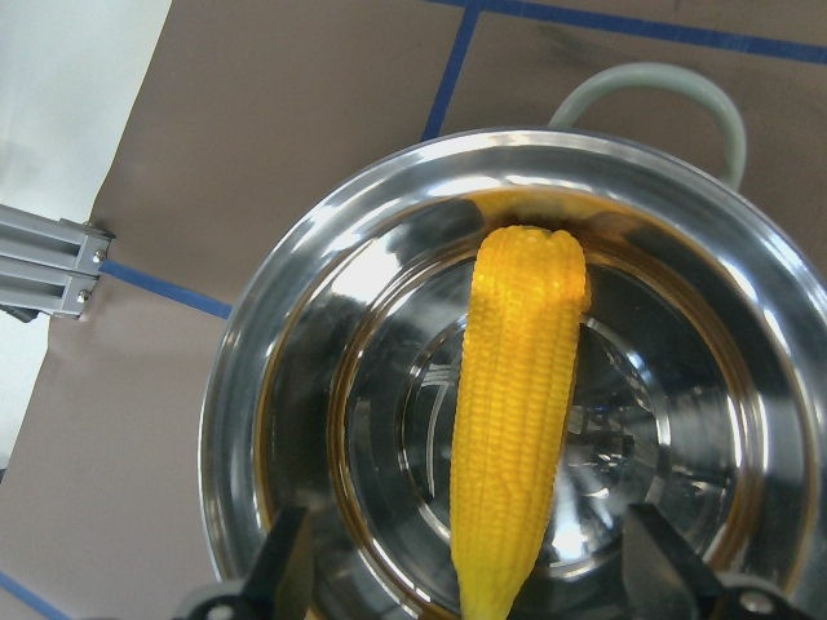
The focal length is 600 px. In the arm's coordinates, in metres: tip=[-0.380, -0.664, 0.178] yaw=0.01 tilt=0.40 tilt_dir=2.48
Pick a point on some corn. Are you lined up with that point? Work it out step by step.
Corn: at (530, 289)
Going straight down, the gripper lands at: (513, 484)
Offset right in the image ≈ 0.011 m
Offset up in the image ≈ 0.076 m
Image right, in the arm's axes = (cos(yaw), sin(yaw)) = (cos(0.01), sin(0.01)) = (1.000, 0.010)
Image up, in the arm's axes = (-sin(yaw), cos(yaw)) = (-0.010, 1.000)
Move = offset right * image right + offset up * image up = 0.011 * (1.000, 0.010) + 0.076 * (-0.010, 1.000) = (0.010, 0.076) m
Goal = tip + move = (-0.380, -0.664) + (0.010, 0.076) = (-0.370, -0.588) m
Distance to move = sqrt(0.010^2 + 0.076^2) = 0.077 m
Lined up (within 0.02 m)? 0.077 >= 0.02, so no
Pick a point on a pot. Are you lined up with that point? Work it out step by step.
Pot: at (699, 403)
Going straight down, the gripper lands at: (513, 484)
Offset right in the image ≈ 0.073 m
Offset up in the image ≈ 0.030 m
Image right, in the arm's axes = (cos(yaw), sin(yaw)) = (cos(0.01), sin(0.01)) = (1.000, 0.010)
Image up, in the arm's axes = (-sin(yaw), cos(yaw)) = (-0.010, 1.000)
Move = offset right * image right + offset up * image up = 0.073 * (1.000, 0.010) + 0.030 * (-0.010, 1.000) = (0.073, 0.031) m
Goal = tip + move = (-0.380, -0.664) + (0.073, 0.031) = (-0.307, -0.633) m
Distance to move = sqrt(0.073^2 + 0.031^2) = 0.079 m
Lined up (within 0.02 m)? 0.079 >= 0.02, so no
